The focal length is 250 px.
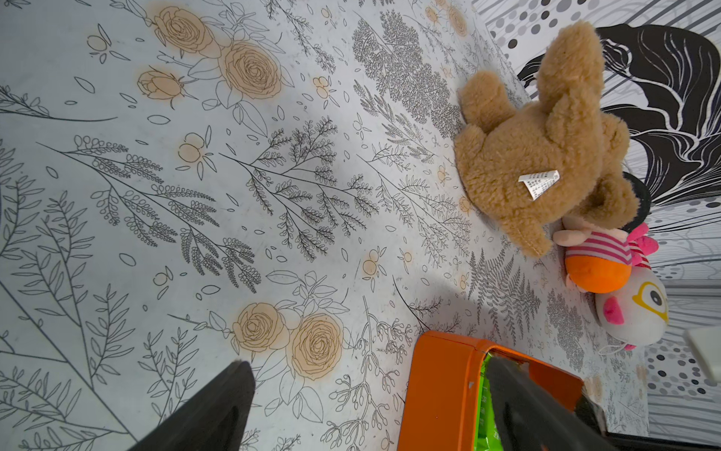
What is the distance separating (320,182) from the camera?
19.2 centimetres

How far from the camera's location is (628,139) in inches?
11.75

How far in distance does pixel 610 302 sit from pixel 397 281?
1.347 ft

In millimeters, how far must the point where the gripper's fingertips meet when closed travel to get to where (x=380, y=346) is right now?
111

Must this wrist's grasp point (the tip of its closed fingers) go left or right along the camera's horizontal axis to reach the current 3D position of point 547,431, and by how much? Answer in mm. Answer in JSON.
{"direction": "right", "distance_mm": 42}

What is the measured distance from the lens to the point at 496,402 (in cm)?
7.7

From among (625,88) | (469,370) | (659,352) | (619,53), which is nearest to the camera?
(469,370)

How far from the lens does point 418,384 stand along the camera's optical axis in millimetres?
202

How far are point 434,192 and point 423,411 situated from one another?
7.08 inches

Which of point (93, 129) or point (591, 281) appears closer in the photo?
point (93, 129)

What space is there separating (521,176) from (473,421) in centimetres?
18.3

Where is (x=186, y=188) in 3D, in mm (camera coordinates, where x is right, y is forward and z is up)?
(-102, 145, 20)

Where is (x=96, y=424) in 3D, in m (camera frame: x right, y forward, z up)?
(-0.120, 0.113, -0.082)

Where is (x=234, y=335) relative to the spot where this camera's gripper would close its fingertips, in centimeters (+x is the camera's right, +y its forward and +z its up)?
(-7.5, 5.2, -0.8)

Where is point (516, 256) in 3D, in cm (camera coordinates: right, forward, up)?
(19.8, 33.1, -3.6)

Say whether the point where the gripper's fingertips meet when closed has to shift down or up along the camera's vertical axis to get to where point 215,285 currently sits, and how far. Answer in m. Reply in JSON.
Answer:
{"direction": "up", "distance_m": 0.019}

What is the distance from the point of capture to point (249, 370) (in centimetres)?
9.6

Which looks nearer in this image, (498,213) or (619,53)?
(498,213)

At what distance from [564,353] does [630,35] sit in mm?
423

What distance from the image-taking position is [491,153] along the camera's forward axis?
25.1 centimetres

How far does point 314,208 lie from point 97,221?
0.370 feet

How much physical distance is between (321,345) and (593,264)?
1.344 feet

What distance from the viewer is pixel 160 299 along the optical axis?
0.13m

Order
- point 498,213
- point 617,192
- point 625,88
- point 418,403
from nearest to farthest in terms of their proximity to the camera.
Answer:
point 418,403, point 498,213, point 617,192, point 625,88

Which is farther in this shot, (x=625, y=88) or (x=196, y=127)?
(x=625, y=88)

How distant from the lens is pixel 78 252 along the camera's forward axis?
118mm

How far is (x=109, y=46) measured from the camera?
13.5cm
